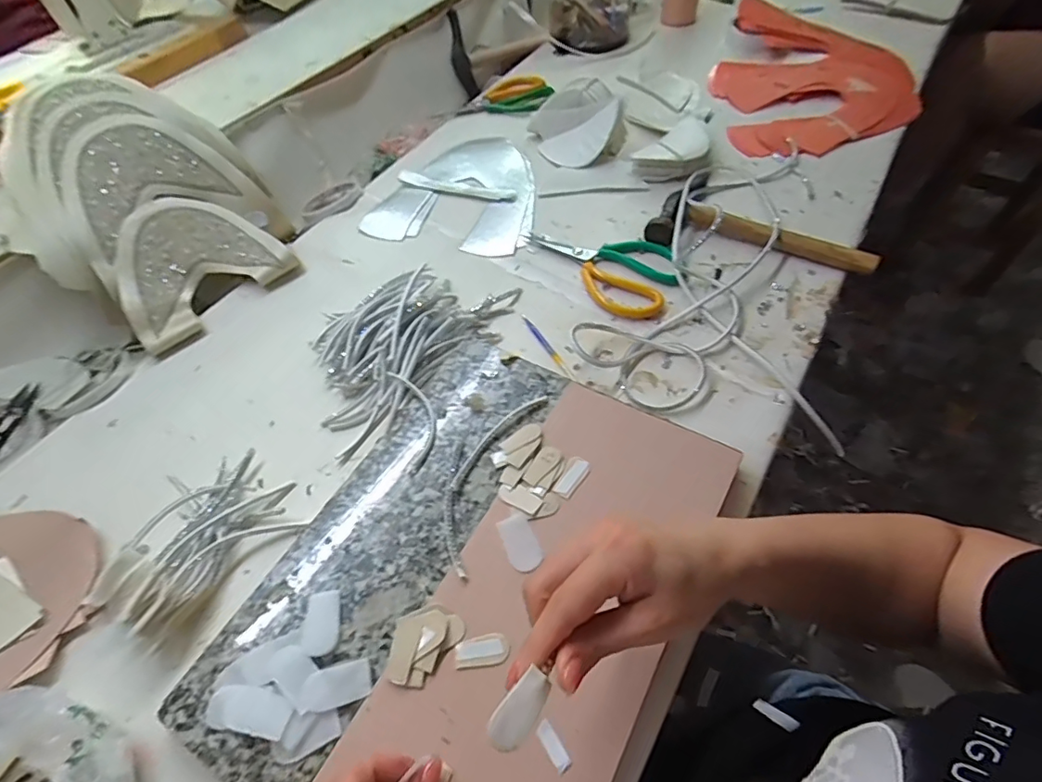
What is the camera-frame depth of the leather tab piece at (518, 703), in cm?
24.4
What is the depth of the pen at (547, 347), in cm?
53.2
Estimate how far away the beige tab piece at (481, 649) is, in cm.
35.5
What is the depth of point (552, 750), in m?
0.320
